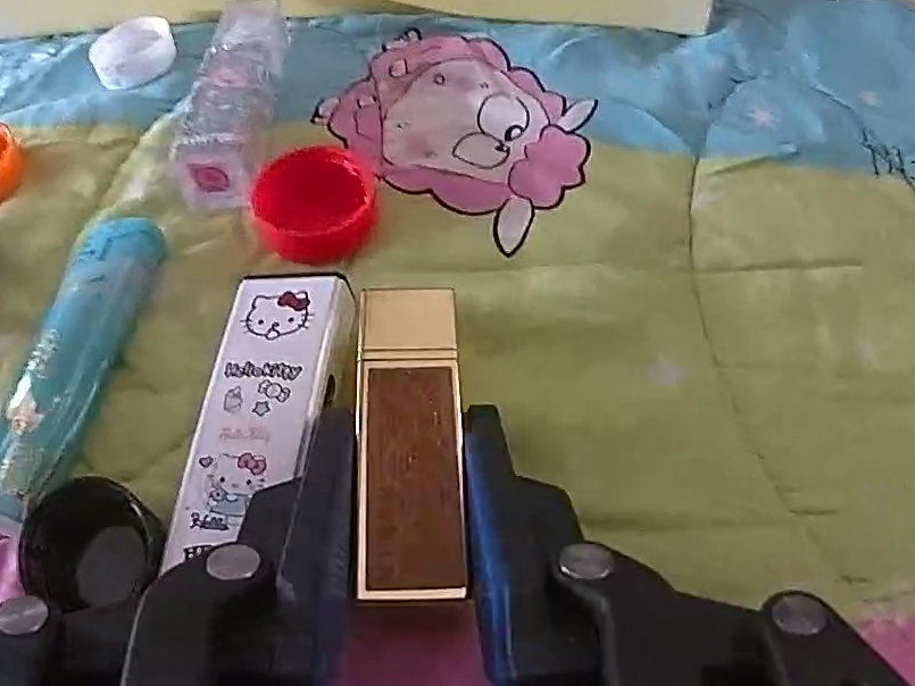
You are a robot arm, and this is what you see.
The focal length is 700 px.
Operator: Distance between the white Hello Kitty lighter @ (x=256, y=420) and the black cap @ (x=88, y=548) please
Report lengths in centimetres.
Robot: 4.6
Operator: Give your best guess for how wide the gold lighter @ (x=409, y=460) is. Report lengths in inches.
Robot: 0.7
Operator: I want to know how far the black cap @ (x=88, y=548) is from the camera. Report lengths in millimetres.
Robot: 121
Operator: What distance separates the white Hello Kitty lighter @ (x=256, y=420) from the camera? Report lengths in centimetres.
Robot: 12.7
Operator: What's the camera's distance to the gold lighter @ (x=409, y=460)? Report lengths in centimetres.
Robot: 11.1
